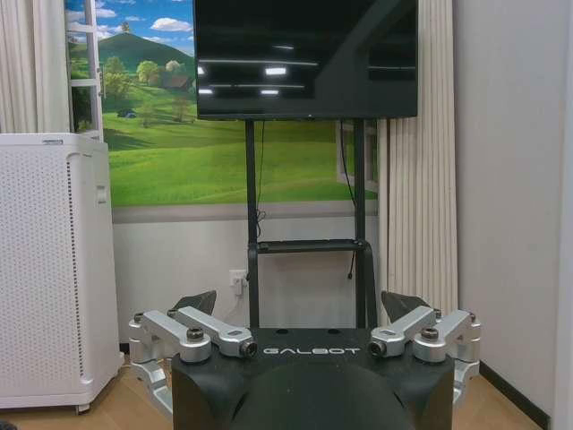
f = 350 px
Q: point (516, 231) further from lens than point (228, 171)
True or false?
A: false
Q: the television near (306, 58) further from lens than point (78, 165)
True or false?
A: true
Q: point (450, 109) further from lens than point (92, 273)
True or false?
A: true
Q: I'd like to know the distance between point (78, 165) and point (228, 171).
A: 0.69 meters
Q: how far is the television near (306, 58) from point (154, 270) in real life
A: 1.25 meters
